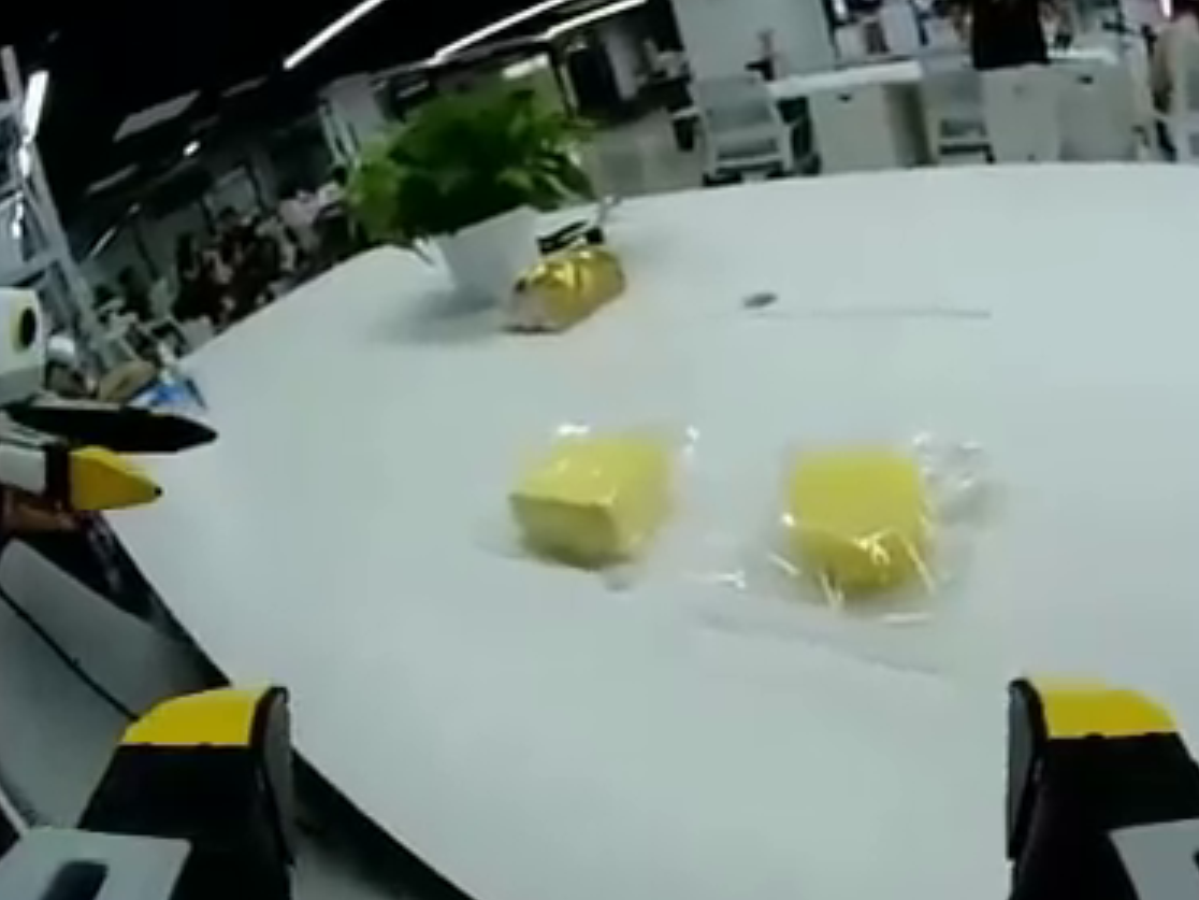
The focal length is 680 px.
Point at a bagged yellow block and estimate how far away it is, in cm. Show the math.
Pixel: (594, 495)
Edges: (514, 493), (668, 505)
Span in the image = √((668 − 514)² + (505 − 493)²) = 154 px
Actual span ≈ 9.9 cm
Distance = focal length × actual span / span in the image = 680 × 9.9 / 154 = 43.7 cm
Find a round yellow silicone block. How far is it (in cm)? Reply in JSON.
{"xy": [852, 501], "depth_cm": 33.9}
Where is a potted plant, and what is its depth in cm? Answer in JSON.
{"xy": [481, 162], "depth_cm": 88.5}
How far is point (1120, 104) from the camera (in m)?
2.29
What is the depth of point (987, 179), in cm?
93.0
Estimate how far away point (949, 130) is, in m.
2.81
